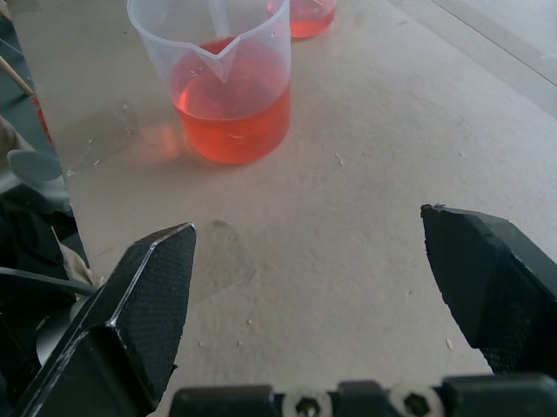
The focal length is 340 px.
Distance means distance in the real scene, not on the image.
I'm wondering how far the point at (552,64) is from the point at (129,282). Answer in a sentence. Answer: The point at (129,282) and the point at (552,64) sit about 392 mm from each other.
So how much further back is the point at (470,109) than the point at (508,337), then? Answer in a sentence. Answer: The point at (470,109) sits deeper in the scene than the point at (508,337), by 214 mm.
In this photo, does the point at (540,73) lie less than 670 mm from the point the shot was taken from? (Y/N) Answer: Y
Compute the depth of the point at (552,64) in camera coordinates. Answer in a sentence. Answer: Relative to the camera, the point at (552,64) sits at a depth of 302 mm.
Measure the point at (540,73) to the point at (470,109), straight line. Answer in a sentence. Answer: A straight line from the point at (540,73) to the point at (470,109) would be 85 mm long.
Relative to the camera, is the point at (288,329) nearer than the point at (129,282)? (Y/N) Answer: N
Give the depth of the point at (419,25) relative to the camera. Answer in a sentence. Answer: Looking through the camera, the point at (419,25) is about 341 mm away.
